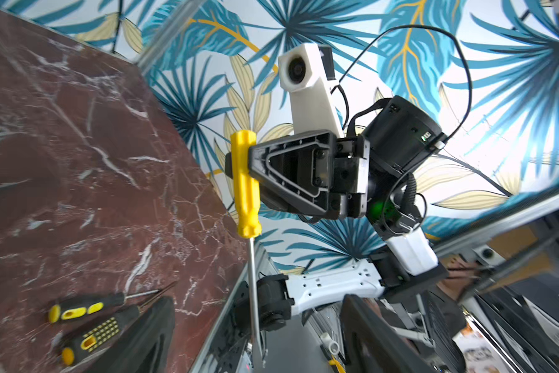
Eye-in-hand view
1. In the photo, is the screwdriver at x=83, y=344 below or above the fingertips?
Below.
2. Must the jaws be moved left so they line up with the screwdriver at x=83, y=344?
yes
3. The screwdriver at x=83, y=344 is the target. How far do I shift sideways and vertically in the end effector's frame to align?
0.201 m left; 0.177 m down.
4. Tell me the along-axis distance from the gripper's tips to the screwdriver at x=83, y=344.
Approximately 0.076 m.
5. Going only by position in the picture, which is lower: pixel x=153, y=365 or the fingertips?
Pixel x=153, y=365.
